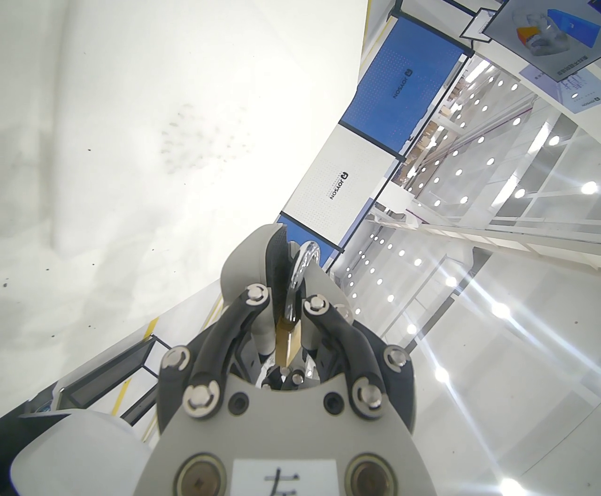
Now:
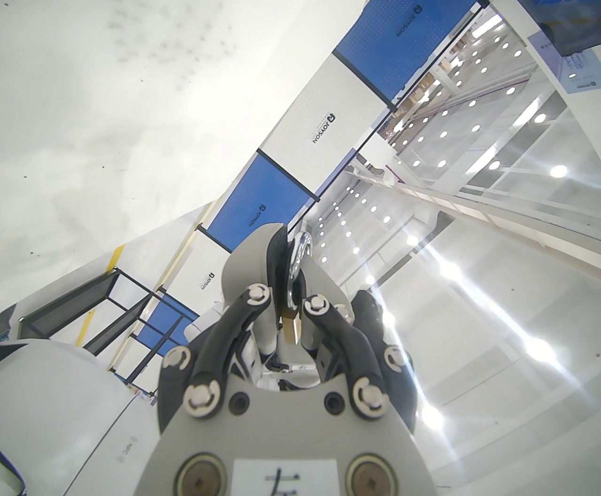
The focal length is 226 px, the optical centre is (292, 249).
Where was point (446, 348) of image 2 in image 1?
[516, 402]
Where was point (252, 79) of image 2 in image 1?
[270, 163]
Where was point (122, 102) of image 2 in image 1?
[169, 201]
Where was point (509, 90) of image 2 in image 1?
[515, 121]
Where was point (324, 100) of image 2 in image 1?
[336, 162]
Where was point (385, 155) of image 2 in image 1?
[404, 200]
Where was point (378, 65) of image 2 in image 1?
[381, 125]
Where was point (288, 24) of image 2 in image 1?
[294, 119]
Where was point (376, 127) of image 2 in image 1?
[389, 176]
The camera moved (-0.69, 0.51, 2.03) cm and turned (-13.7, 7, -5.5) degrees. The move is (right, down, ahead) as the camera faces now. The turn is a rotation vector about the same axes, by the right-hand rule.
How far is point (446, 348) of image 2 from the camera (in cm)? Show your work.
In image 1: (516, 402)
Lens distortion: too large to triangulate
Depth by eye ≈ 685.7 cm
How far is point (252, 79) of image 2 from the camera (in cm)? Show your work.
In image 1: (270, 163)
Lens distortion: small
With the camera's turn undone = (270, 163) rotated by (13.7, -7, 5.5) degrees = (249, 87)
Disparity in y = 87 - 79 = 8 px, too small to triangulate
Depth by eye ≈ 30.3 cm
